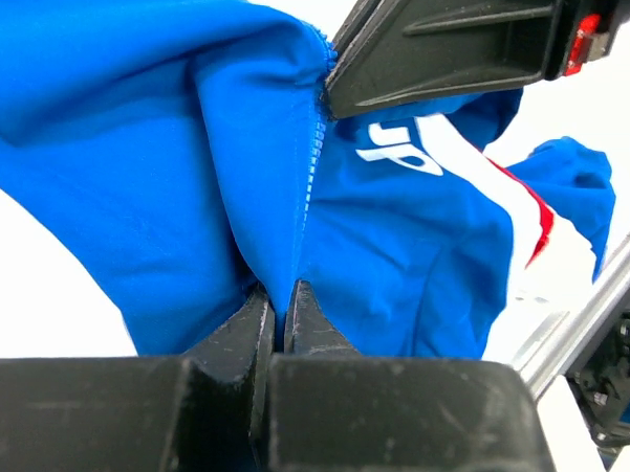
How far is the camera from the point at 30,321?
0.646 ft

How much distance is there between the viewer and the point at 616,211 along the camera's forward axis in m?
0.469

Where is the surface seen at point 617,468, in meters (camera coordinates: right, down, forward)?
(0.292, 0.224, 0.399)

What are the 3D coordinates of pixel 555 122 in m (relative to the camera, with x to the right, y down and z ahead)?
(0.252, -0.119, 0.439)

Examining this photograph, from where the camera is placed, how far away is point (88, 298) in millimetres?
211

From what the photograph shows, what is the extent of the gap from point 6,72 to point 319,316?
0.379 feet

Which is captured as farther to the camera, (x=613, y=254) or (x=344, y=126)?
(x=613, y=254)

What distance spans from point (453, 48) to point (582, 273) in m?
0.254

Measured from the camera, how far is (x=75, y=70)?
122mm

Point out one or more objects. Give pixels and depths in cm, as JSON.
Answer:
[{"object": "red-and-white panel", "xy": [530, 212], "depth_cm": 25.6}]

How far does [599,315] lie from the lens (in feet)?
1.354

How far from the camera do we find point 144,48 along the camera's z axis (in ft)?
0.417

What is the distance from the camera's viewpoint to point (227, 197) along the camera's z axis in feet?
0.418

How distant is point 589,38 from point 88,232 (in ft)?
0.602

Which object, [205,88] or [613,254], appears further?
[613,254]

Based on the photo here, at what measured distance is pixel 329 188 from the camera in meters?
0.198

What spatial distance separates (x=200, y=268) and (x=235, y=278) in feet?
0.041
